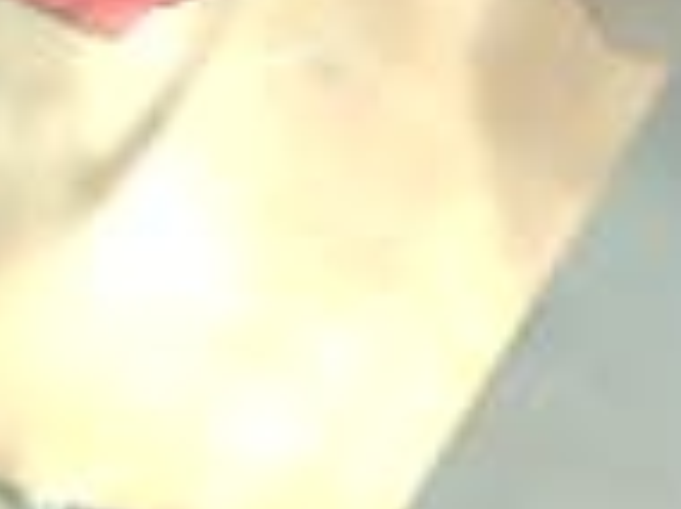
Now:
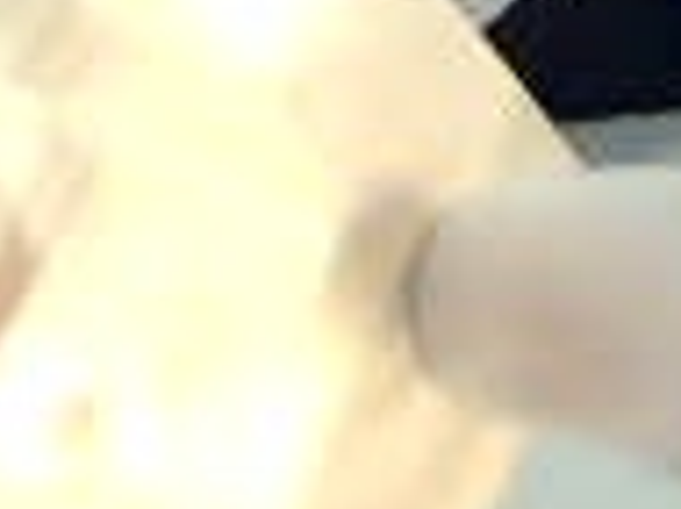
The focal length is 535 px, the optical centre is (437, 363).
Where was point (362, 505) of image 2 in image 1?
[515, 71]
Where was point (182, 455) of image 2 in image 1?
out of view
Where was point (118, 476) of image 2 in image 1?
out of view
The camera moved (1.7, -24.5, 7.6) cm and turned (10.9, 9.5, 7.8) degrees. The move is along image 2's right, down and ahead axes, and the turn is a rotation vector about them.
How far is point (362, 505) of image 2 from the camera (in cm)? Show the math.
In image 1: (515, 71)
Lens distortion: too large to triangulate
Depth ≈ 34.7 cm
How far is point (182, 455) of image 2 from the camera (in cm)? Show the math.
In image 1: out of view, so can't triangulate
Depth ≈ 26.1 cm
